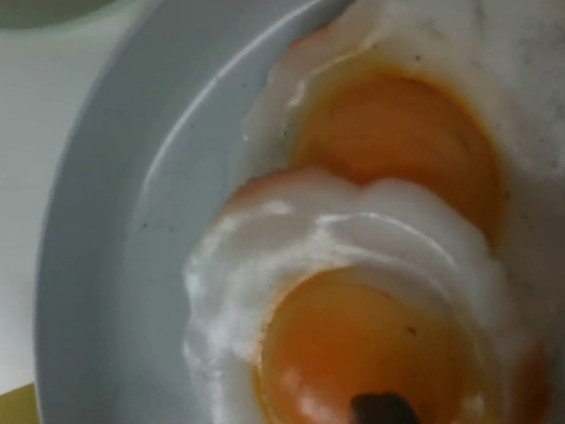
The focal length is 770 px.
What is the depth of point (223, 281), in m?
0.151
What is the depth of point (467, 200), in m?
0.128
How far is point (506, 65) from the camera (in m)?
0.129
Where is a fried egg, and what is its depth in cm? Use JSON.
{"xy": [352, 300], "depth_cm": 13.1}
